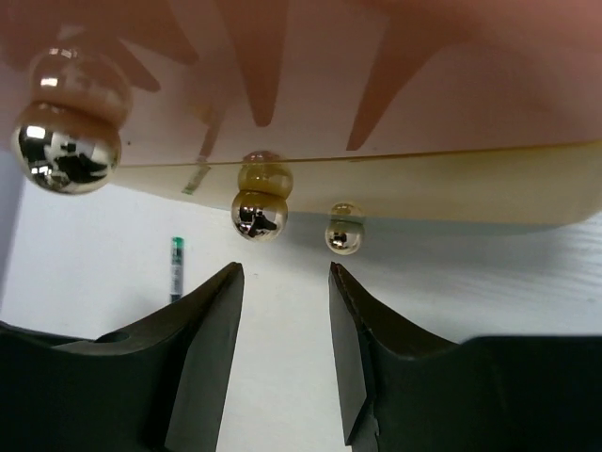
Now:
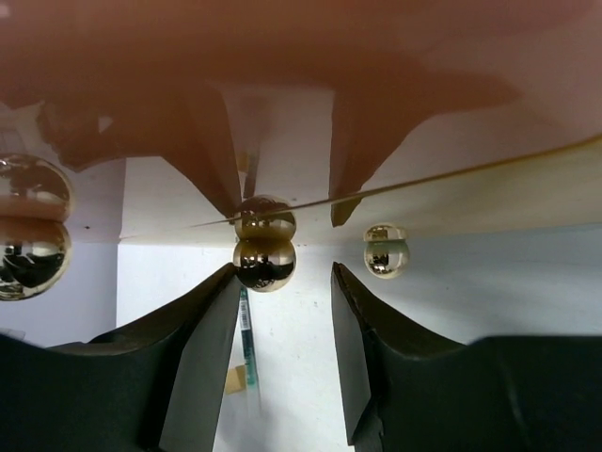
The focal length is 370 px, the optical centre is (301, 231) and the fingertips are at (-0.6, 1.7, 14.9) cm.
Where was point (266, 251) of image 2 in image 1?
[264, 207]
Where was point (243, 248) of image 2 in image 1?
[243, 199]
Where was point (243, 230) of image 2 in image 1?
[246, 181]
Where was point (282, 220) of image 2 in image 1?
[283, 177]
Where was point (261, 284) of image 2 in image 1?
[256, 235]
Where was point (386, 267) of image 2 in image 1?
[343, 244]
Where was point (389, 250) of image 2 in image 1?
[348, 230]
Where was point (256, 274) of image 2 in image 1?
[253, 227]
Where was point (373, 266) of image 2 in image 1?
[332, 241]
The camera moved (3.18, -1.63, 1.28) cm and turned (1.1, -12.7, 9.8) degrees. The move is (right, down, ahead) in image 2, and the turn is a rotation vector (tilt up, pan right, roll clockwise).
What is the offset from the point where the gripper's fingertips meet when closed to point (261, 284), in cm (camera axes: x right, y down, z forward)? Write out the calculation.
Same point in image 1: (256, 235)
Lens distortion: small
Corrected for the turn = (256, 235) rotated by (-1.1, 12.7, -9.8) degrees = (340, 243)
Disparity in x = 340 - 261 = 79 px
Pixels from centre = 340 - 301 = 39 px
Depth = (focal length · move right - pixels from centre · move ahead) / disparity = (370 · 3.18 - 39 · 1.28) / 79 = (1176.6 - 49.92) / 79 = 1126.68 / 79 = 14.3 cm
Right of the camera = (x - centre x) · depth / focal length = (261 - 301) · 14.3 / 370 = -1.5 cm
Down from the camera = (y - centre y) · depth / focal length = (284 - 231) · 14.3 / 370 = 2.0 cm
Offset = (right, down, depth) - fingertips = (-1.5, 2.0, 14.3) - (-0.6, 1.7, 14.9) = (-0.9, 0.3, -0.6) cm
Between the fingers? yes
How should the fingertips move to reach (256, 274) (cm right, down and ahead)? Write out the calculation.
Same point in image 1: (253, 227)
Lens distortion: small
Corrected for the turn = (253, 227) rotated by (-1.1, 12.7, -9.8) degrees = (336, 235)
Disparity in x = 336 - 256 = 80 px
Pixels from centre = 336 - 301 = 35 px
Depth = (focal length · move right - pixels from centre · move ahead) / disparity = (370 · 3.18 - 35 · 1.28) / 80 = (1176.6 - 44.8) / 80 = 1131.8 / 80 = 14.1 cm
Right of the camera = (x - centre x) · depth / focal length = (256 - 301) · 14.1 / 370 = -1.7 cm
Down from the camera = (y - centre y) · depth / focal length = (274 - 231) · 14.1 / 370 = 1.6 cm
Offset = (right, down, depth) - fingertips = (-1.7, 1.6, 14.1) - (-0.6, 1.7, 14.9) = (-1.1, -0.1, -0.8) cm
Between the fingers? yes
